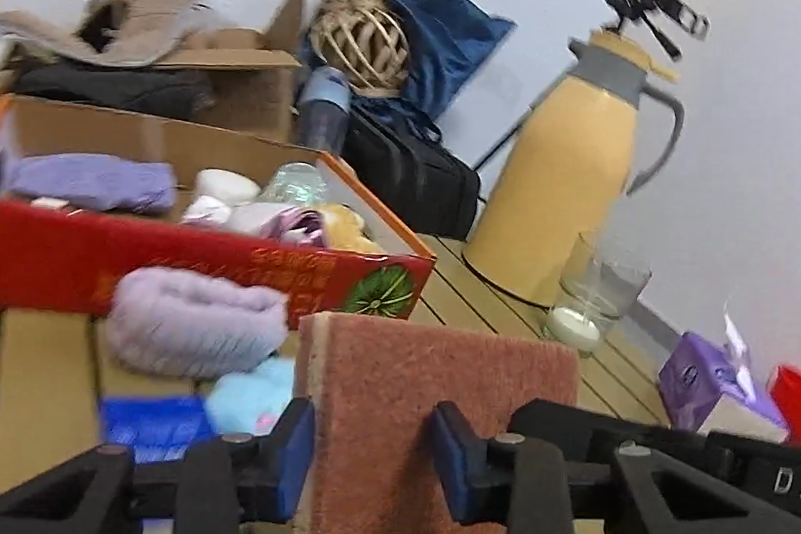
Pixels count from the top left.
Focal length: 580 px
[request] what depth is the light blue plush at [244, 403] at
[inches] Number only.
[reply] 10.8
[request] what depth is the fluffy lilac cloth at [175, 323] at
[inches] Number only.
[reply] 11.0
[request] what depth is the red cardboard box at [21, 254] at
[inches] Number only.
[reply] 10.9
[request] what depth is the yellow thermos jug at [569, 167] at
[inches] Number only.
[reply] 22.5
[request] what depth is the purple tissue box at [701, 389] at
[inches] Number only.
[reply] 18.2
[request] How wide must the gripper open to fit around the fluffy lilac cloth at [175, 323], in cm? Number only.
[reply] 5.6
